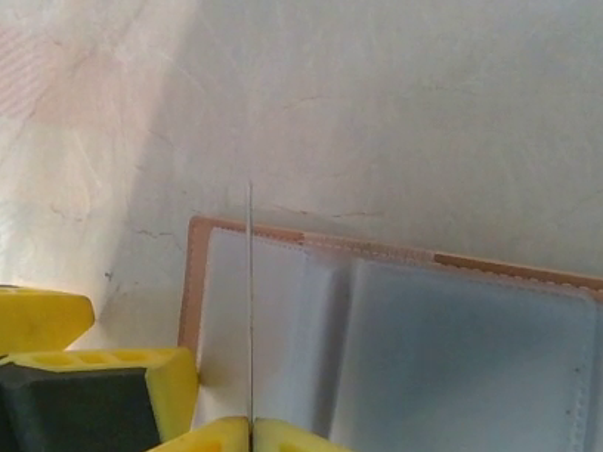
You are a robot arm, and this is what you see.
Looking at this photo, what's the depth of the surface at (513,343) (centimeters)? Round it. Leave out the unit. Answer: 13
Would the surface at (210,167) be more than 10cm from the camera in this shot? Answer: Yes.
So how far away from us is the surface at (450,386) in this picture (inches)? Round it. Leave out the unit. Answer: 5
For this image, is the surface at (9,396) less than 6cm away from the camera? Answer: No.
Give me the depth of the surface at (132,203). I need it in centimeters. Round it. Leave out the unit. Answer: 25
